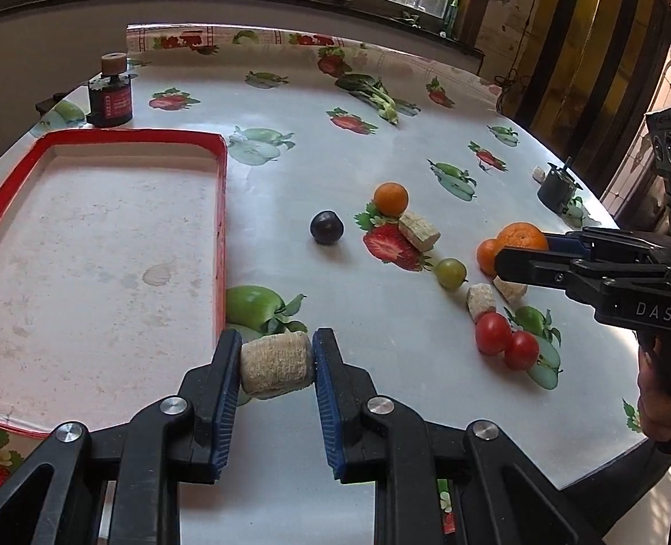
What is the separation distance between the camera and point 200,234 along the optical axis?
0.865 ft

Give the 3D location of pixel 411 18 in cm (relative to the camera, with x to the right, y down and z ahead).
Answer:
(38.1, -106.8, 119.9)

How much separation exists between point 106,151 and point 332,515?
0.377 meters

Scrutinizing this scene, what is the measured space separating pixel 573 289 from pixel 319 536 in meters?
0.181

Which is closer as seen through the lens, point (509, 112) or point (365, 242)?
point (365, 242)

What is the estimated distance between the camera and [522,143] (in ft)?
2.190

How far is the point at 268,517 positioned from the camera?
0.148m

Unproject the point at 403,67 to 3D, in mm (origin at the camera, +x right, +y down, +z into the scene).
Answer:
(169, -448, 679)

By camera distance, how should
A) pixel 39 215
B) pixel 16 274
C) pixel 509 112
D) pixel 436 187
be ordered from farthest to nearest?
1. pixel 509 112
2. pixel 436 187
3. pixel 39 215
4. pixel 16 274

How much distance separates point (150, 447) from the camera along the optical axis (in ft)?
0.189

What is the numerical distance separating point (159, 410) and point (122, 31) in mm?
1574

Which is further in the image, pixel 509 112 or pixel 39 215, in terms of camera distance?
pixel 509 112

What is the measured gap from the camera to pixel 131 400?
0.165 m

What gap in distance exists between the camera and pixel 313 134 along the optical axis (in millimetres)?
434

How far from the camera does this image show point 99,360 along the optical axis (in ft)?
0.561

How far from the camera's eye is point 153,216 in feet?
0.854

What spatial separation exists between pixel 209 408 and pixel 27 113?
6.330ft
